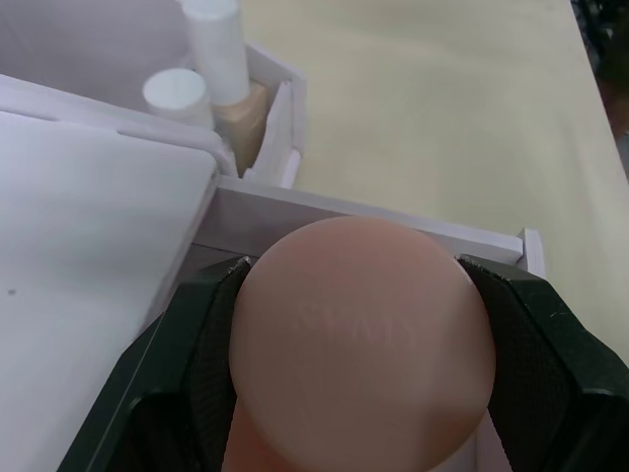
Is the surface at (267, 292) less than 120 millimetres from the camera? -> Yes.
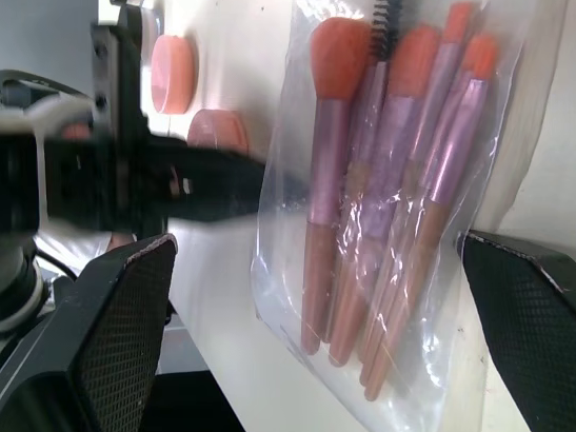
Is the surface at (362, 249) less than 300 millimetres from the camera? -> Yes.
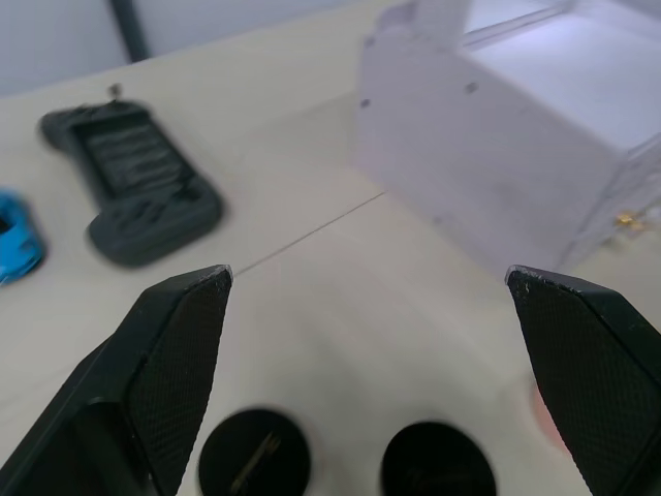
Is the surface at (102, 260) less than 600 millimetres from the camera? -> Yes.
